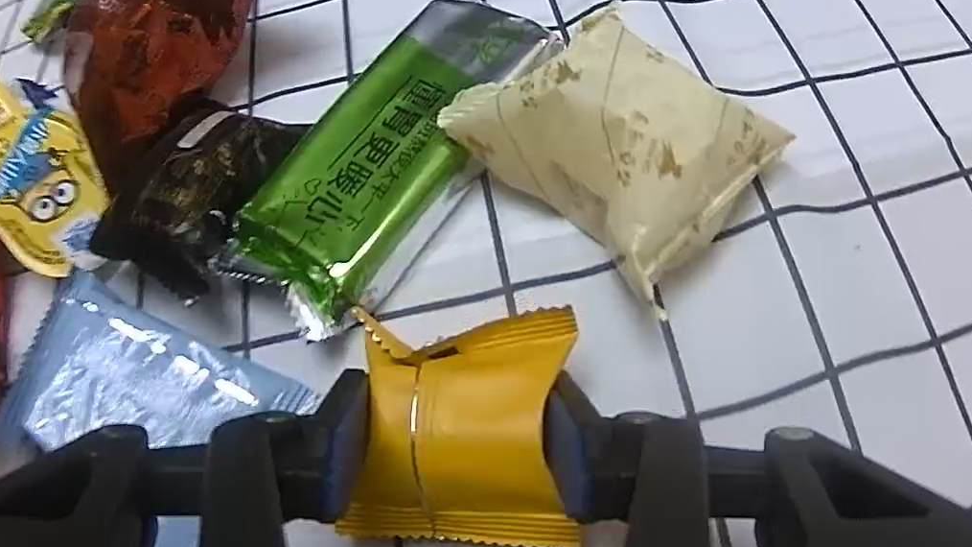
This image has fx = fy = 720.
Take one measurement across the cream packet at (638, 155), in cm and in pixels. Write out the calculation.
Physical size ≈ 6.2 cm
Opposite edges: (529, 71), (723, 221)
Apparent size = √((723 − 529)² + (221 − 71)²) = 245 px
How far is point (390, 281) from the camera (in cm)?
19.5
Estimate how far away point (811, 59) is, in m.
0.215
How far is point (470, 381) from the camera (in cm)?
13.6
